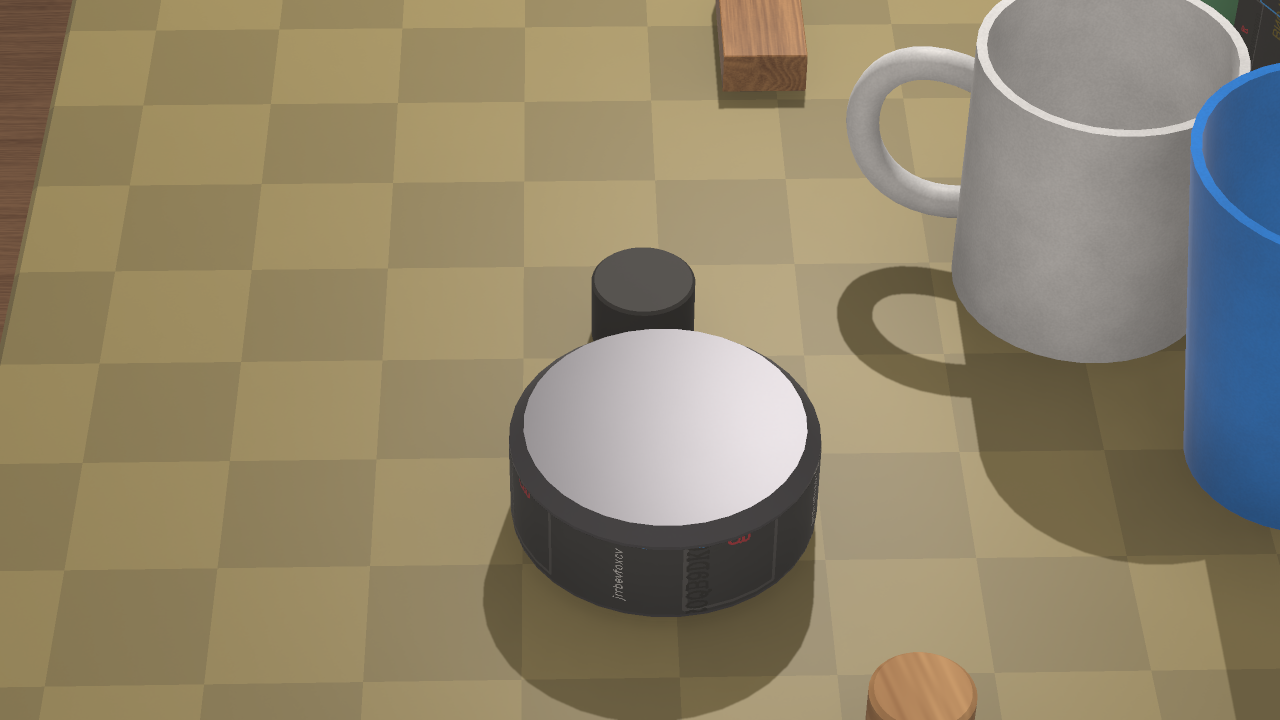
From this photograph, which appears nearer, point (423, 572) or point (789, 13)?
point (423, 572)

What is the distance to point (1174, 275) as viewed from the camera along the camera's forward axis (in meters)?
0.812

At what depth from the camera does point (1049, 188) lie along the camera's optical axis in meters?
0.789

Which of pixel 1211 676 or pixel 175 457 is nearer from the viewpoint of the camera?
pixel 1211 676

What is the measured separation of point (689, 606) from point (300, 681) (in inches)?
4.12

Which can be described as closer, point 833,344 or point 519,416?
point 519,416

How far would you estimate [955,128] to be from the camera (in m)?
0.910

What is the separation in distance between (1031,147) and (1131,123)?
0.275ft

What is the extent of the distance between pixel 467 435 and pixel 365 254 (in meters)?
0.087

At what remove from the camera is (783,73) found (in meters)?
0.919

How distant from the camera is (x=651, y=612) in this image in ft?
2.444

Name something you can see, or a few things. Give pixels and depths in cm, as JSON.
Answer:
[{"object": "mug", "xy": [1060, 189], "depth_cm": 78.7}, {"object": "can", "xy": [664, 472], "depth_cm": 74.3}]

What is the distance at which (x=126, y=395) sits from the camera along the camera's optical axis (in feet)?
2.669

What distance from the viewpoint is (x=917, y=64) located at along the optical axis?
2.673 ft

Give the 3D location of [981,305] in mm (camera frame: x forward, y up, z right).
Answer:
(835, 16, 102)

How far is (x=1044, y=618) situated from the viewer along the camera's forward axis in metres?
0.753

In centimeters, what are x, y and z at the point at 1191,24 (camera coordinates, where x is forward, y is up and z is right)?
(82.1, 9.9, 16.2)

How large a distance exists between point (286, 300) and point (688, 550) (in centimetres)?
18.0
